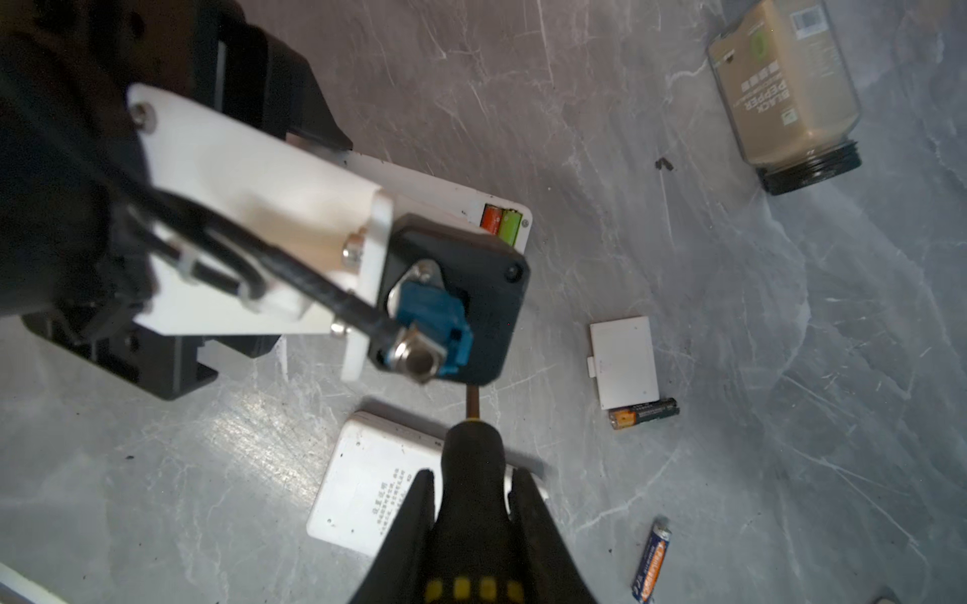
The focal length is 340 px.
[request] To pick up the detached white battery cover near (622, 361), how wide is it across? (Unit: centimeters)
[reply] Around 4.2 cm, I'd say.
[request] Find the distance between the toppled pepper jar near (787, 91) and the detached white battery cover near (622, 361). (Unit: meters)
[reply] About 0.174 m.
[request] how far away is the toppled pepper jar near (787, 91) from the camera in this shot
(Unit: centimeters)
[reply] Depth: 19.5 cm.
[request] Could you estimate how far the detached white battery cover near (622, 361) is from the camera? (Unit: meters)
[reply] Roughly 0.212 m from the viewpoint.
